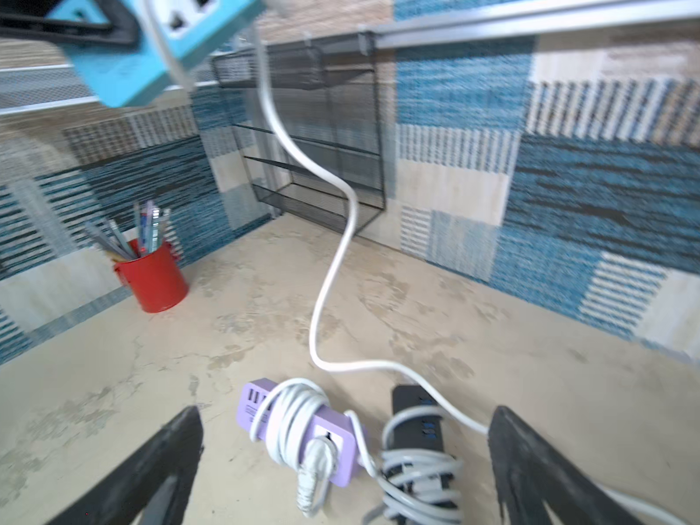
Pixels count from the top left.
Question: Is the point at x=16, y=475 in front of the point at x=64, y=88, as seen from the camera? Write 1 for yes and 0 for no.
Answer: 1

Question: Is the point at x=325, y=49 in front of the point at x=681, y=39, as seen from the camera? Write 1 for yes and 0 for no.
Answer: 0

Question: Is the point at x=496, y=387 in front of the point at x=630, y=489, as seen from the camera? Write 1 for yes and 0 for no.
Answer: 0

